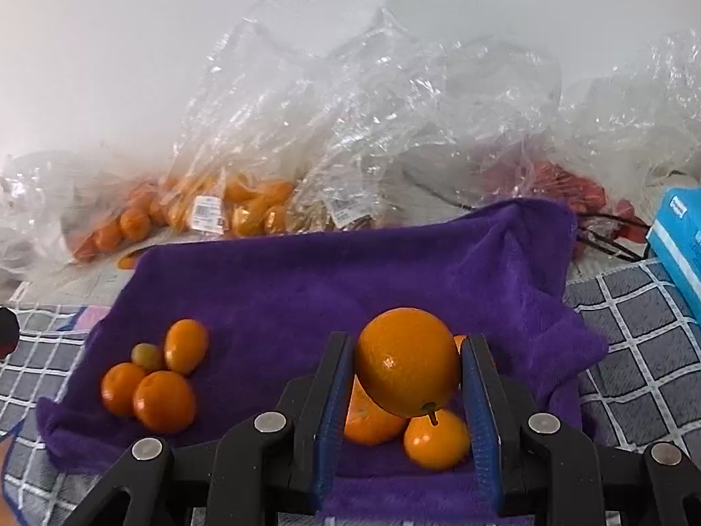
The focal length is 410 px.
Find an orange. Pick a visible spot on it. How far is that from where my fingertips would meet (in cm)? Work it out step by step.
Where the fingertips would meet: pixel (410, 354), depth: about 12.9 cm
Orange: pixel (405, 353), depth: about 10.9 cm
Ahead = object depth - fingertip depth = 10.9 - 12.9 = -2.0 cm
Right of the fingertips: about -0.2 cm
Down from the fingertips: about -0.6 cm
Distance = sqrt(ahead^2 + right^2 + down^2) = sqrt((-2.0)^2 + (-0.2)^2 + (-0.6)^2) = 2.1 cm
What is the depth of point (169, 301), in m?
0.31
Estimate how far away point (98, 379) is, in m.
0.23
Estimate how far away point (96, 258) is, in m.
0.40
